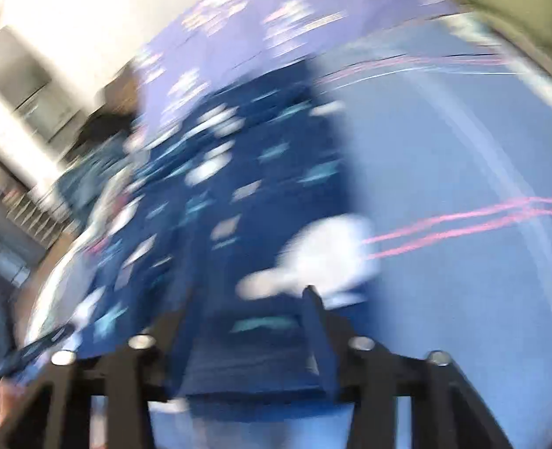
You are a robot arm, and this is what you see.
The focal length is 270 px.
The distance between the lens and pixel 374,283 is 17.0 centimetres.
From the lens, pixel 318,282 is about 18.4 centimetres away.
The scene depth at pixel 357,227 is 20.4 centimetres.
The direct distance between pixel 374,283 and pixel 318,282 works out to 3.9 centimetres.
